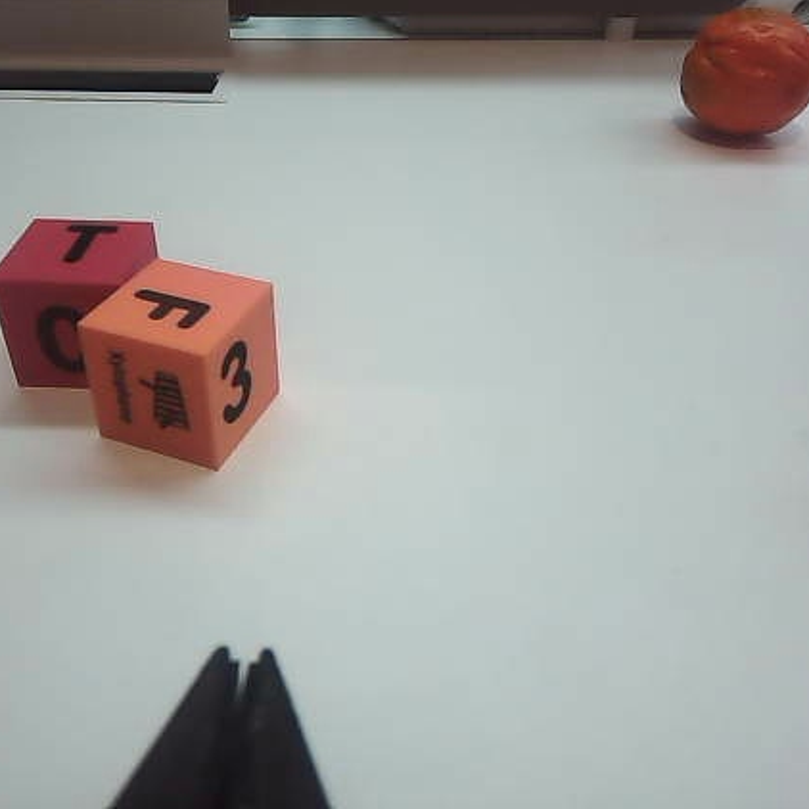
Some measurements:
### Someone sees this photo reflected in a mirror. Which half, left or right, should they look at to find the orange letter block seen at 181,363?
right

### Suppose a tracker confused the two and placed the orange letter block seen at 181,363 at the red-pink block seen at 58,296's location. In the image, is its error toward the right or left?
left

